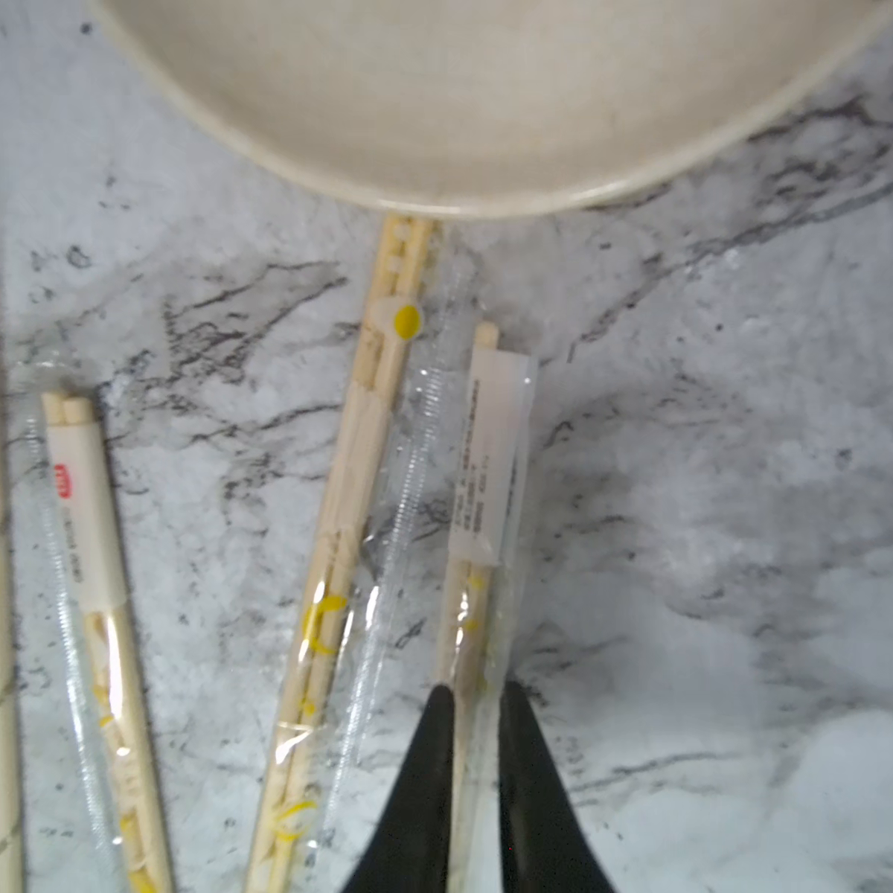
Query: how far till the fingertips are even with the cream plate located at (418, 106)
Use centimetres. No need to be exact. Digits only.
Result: 4
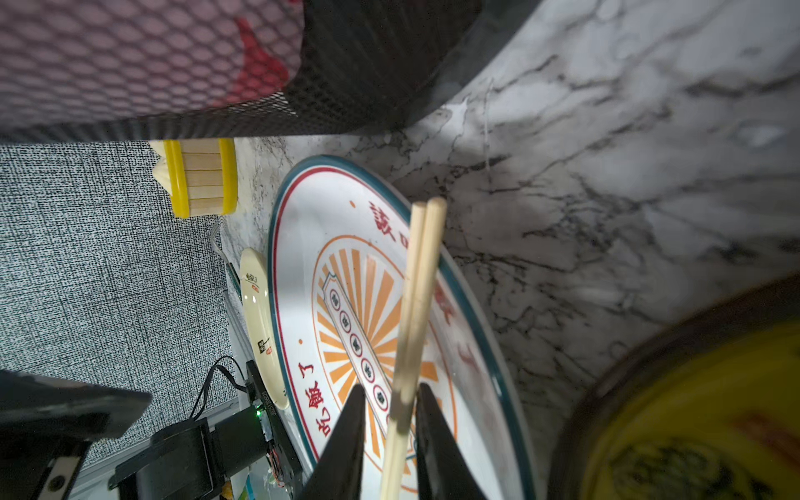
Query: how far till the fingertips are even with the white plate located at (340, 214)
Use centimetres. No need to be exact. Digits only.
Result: 7
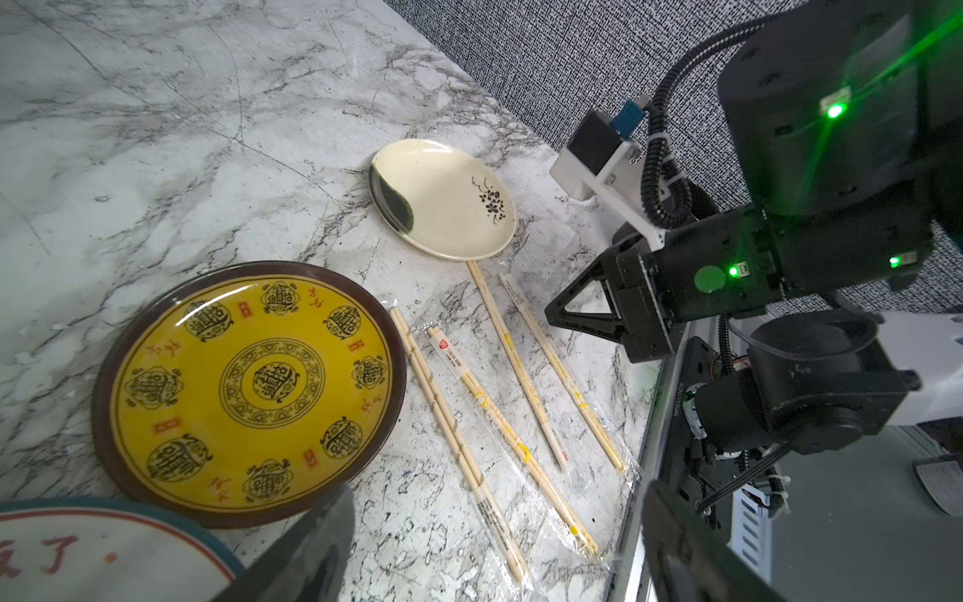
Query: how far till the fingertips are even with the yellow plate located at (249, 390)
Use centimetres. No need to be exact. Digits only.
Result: 9
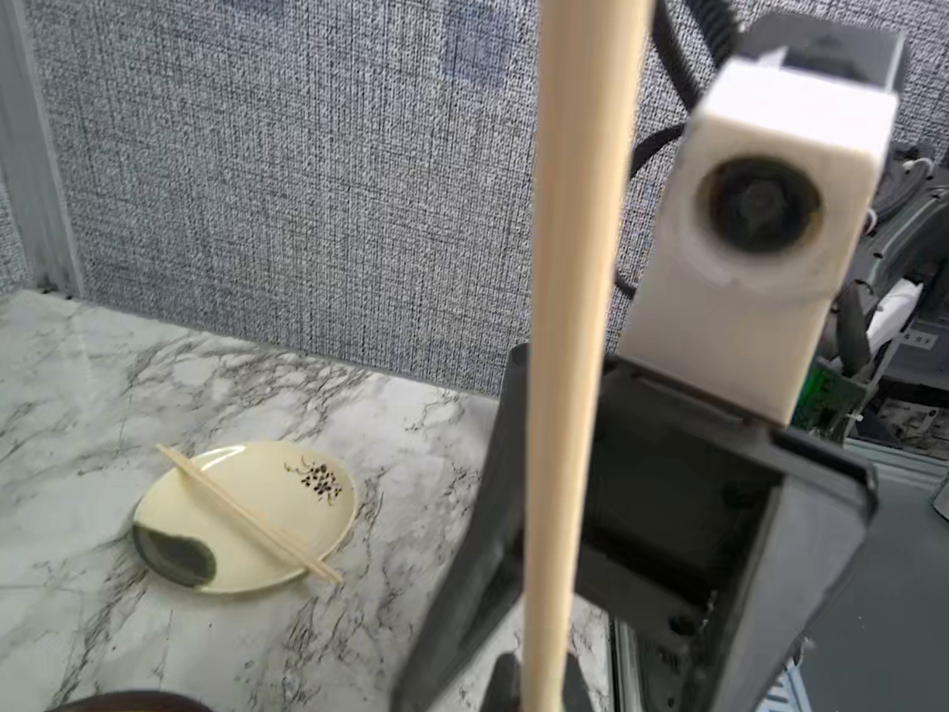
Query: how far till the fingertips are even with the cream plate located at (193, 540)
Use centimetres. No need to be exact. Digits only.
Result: 21
